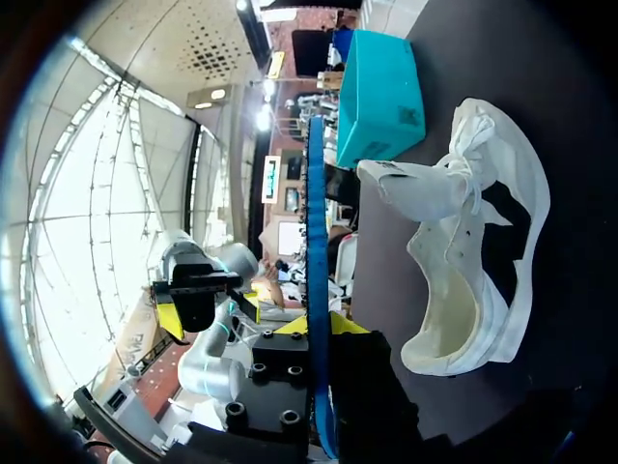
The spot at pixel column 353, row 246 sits 147 cm from the camera.
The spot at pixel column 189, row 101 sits 448 cm from the camera.
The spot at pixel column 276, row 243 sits 729 cm from the camera.
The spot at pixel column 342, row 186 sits 188 cm from the camera.
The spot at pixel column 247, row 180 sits 690 cm from the camera.
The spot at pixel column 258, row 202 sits 728 cm from the camera.
